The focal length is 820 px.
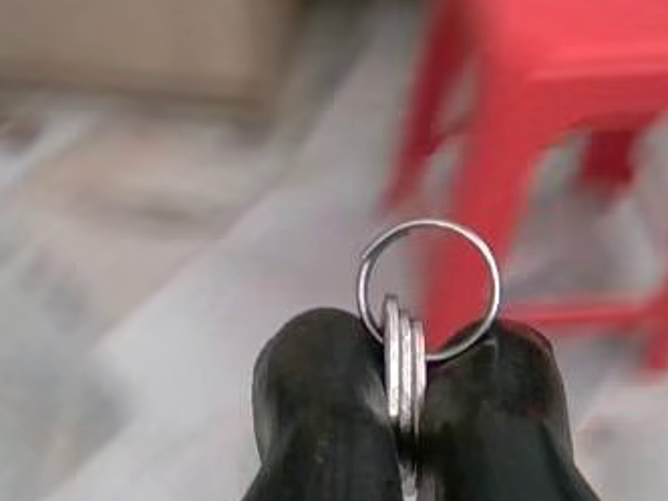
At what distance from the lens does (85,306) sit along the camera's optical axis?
3.589 feet

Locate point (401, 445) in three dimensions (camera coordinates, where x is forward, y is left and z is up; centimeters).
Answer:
(8.6, -0.7, -2.1)

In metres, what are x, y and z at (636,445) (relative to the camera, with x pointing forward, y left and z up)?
(0.946, -0.357, -0.231)

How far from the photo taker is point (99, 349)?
1048 millimetres

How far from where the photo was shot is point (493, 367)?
0.087m

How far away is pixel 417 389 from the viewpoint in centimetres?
9.0

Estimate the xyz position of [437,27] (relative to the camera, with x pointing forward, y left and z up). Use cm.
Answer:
(92.6, -11.3, 24.2)

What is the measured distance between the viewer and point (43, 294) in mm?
1108

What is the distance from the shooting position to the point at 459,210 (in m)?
0.839

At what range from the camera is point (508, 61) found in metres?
0.736

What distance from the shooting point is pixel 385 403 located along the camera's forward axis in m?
0.087

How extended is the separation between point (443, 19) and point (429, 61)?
0.183ft

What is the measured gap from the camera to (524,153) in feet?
2.558
